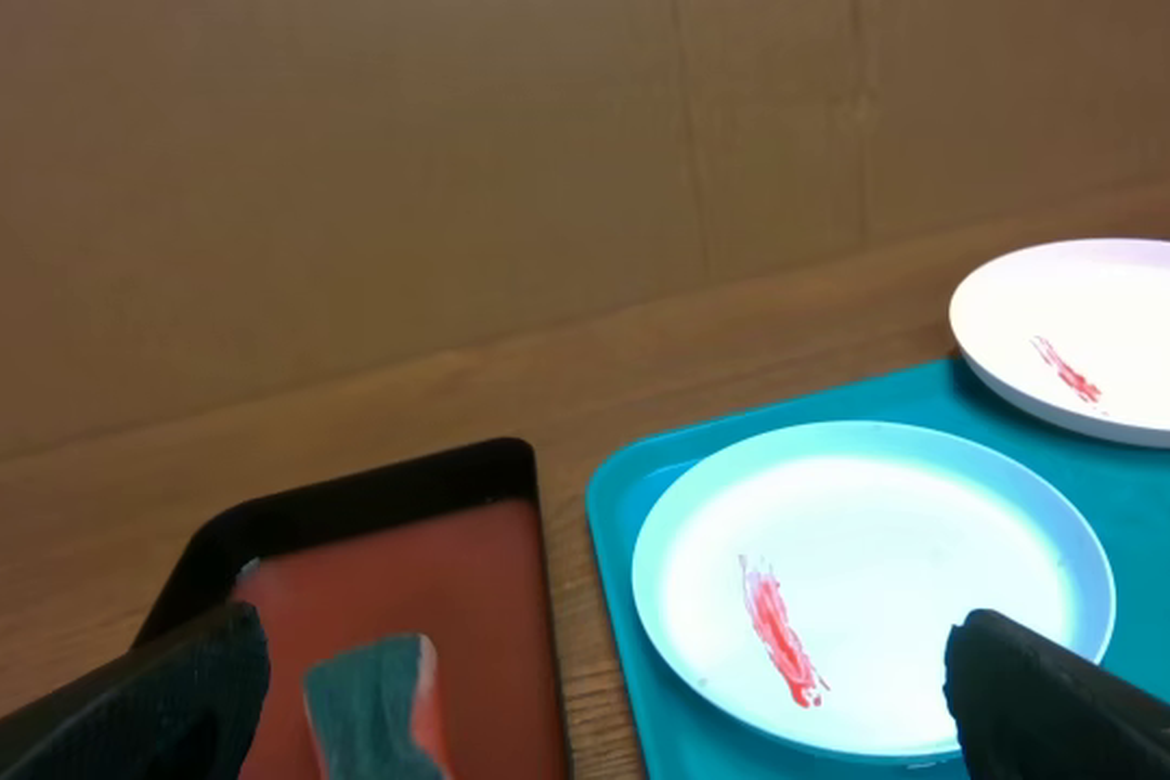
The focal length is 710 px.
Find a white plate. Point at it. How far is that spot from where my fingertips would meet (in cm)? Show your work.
Where the fingertips would meet: pixel (603, 641), depth ~ 9.5 cm
White plate: pixel (902, 529), depth ~ 32.4 cm
Forward = object depth - fingertip depth = 32.4 - 9.5 = 22.9 cm
Right of the fingertips ~ 13.6 cm
Down from the fingertips ~ 3.0 cm
Straight-line distance = sqrt(forward**2 + right**2 + down**2) = sqrt(22.9**2 + 13.6**2 + 3.0**2) = 26.8 cm
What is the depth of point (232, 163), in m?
0.54
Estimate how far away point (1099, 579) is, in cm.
26.0
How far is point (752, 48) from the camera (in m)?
0.55
